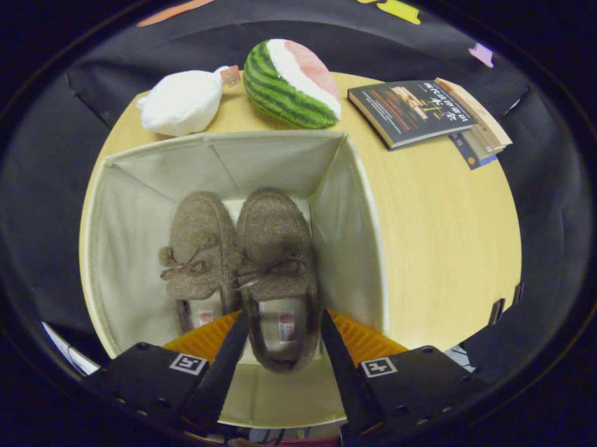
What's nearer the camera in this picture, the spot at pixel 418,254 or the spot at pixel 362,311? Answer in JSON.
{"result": "spot at pixel 362,311"}
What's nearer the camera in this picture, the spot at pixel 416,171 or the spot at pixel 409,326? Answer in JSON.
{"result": "spot at pixel 409,326"}
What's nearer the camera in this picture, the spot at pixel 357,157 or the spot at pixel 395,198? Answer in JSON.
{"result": "spot at pixel 357,157"}
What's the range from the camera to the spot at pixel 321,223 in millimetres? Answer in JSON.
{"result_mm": 212}
